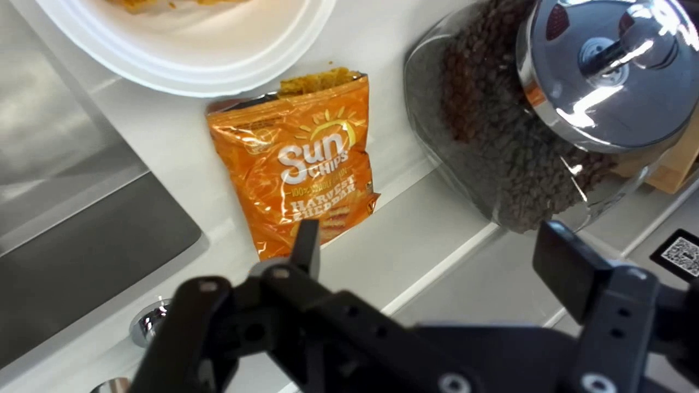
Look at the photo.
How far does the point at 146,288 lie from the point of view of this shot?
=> about 35.2 centimetres
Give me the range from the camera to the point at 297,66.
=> about 30.9 centimetres
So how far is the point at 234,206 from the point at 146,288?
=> about 10.6 centimetres
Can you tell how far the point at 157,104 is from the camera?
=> about 26.5 centimetres
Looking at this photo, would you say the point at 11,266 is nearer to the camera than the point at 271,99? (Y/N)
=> N
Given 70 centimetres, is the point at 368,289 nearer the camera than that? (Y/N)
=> Y
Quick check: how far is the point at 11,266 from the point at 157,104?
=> about 30.4 centimetres
